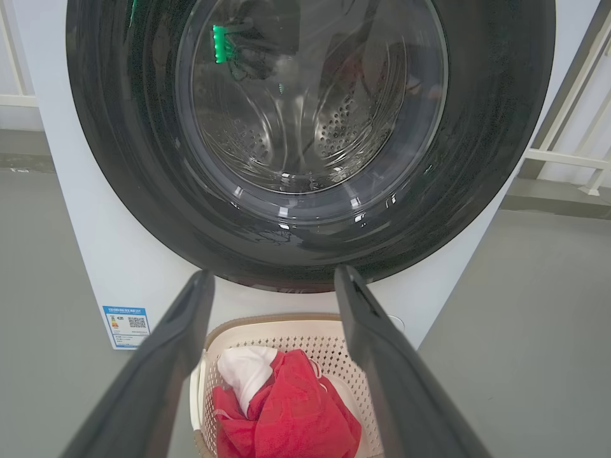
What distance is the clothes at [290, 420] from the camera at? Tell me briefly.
About 36.1 cm.
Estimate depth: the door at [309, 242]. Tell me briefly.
40.9 cm.
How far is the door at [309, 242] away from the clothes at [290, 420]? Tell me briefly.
Just about 21.2 cm.
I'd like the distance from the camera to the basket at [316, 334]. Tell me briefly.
Depth: 51.9 cm.
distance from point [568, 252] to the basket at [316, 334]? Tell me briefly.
Just about 102.7 cm.
